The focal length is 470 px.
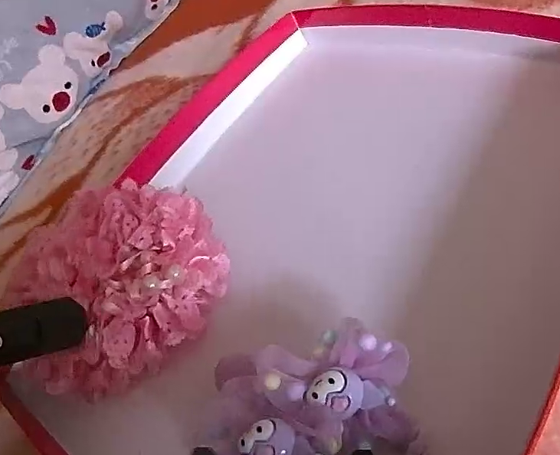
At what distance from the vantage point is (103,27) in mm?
398

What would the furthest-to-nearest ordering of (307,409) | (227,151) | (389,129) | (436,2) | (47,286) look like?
(436,2) → (227,151) → (389,129) → (47,286) → (307,409)

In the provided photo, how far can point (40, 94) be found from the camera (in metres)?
0.37

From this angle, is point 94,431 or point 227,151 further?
point 227,151

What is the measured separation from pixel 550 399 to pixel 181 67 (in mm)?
359

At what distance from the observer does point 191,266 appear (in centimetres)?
17.4

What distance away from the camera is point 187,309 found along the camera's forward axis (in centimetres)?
17.1

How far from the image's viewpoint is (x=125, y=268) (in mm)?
173

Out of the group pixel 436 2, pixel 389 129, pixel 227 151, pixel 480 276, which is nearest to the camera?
pixel 480 276

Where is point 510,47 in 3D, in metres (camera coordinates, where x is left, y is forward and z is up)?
(-0.121, 0.223, 0.104)

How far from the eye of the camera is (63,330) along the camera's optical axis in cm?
14.9

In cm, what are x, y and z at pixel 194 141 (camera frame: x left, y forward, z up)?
(4.8, 26.3, 5.0)

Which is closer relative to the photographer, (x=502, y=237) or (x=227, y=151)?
(x=502, y=237)

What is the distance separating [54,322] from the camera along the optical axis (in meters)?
0.15

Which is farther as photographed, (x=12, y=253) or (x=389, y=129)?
(x=12, y=253)

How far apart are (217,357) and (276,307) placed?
0.095 feet

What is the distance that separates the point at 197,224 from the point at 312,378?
0.08 metres

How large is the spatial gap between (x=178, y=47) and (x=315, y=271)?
1.006 feet

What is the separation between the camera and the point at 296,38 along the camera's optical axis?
0.30 meters

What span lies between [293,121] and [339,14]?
0.08 meters

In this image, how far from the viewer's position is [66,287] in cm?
17.6

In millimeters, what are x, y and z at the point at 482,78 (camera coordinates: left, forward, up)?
(-102, 223, 82)

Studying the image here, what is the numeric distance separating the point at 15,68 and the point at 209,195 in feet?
0.83
